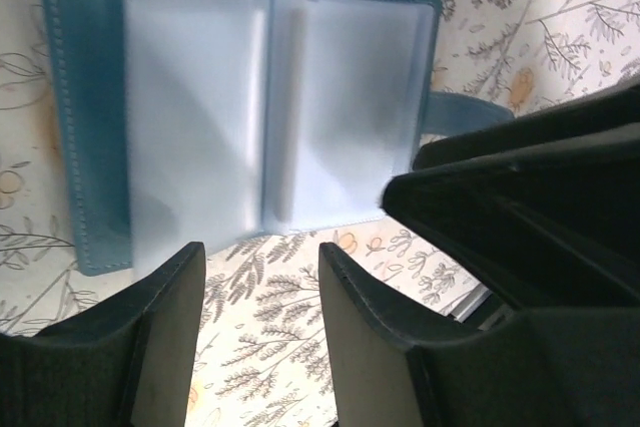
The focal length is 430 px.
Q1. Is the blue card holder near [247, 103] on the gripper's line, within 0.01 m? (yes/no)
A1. No

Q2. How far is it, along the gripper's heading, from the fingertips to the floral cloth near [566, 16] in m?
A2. 0.137 m

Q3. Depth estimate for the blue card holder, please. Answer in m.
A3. 0.162 m

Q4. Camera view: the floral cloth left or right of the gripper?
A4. Right

